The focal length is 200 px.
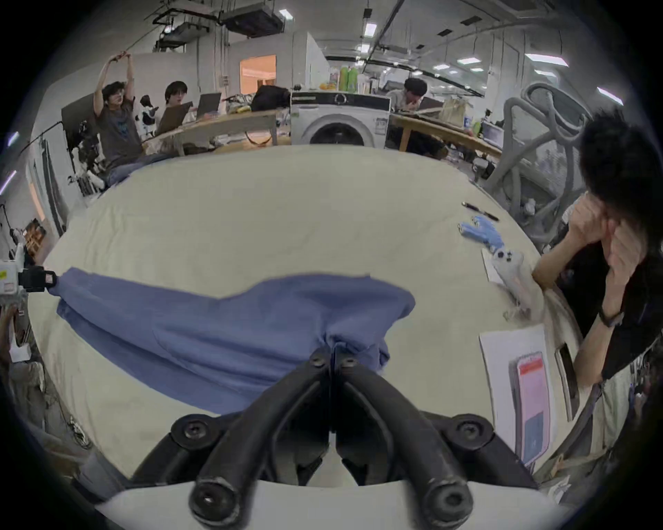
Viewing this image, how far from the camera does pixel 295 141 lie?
41.83 inches

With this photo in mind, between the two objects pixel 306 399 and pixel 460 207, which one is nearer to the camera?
pixel 306 399

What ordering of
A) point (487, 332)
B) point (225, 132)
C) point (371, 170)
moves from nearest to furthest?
point (487, 332), point (371, 170), point (225, 132)

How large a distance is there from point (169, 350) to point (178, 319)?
37 millimetres

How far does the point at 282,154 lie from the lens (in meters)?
0.677

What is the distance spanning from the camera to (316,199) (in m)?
0.396

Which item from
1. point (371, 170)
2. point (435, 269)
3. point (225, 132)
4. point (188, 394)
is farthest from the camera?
point (225, 132)

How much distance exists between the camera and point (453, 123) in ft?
2.807

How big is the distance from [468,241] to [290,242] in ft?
1.131

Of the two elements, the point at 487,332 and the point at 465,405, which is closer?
the point at 465,405

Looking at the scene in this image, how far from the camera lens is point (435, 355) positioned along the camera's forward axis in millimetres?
183

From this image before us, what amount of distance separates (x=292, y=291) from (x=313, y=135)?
118.8cm

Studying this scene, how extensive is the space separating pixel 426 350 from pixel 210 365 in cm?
22.2

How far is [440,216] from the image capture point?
0.391 meters

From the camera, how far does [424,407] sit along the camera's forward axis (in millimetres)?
145

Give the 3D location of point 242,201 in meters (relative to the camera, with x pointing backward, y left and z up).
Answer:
(-0.385, 0.194, 0.139)

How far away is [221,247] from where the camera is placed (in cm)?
28.3

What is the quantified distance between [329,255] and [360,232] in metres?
0.078

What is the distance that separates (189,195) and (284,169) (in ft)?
0.937

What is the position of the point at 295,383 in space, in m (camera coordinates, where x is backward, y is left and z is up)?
(-0.073, 0.015, -0.050)

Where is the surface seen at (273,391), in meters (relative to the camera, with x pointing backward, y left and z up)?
(-0.067, 0.023, -0.051)

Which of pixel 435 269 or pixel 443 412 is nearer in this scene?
pixel 443 412

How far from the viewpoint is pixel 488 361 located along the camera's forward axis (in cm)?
17.1
